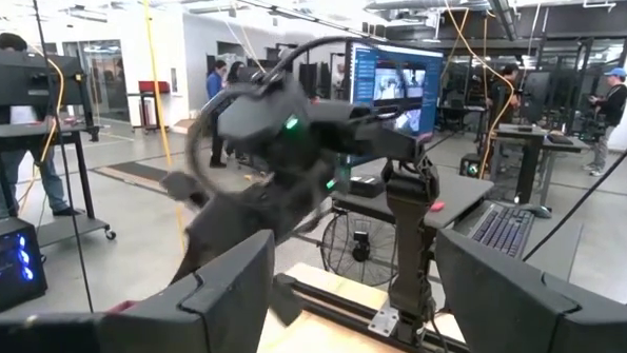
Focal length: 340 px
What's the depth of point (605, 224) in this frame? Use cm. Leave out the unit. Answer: 337.3
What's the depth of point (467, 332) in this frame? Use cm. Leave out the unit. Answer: 8.6
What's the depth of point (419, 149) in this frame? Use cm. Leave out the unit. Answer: 49.5
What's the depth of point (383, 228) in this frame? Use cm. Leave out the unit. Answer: 213.4
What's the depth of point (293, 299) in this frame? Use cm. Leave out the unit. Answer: 29.5
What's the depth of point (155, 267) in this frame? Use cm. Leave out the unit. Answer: 246.8
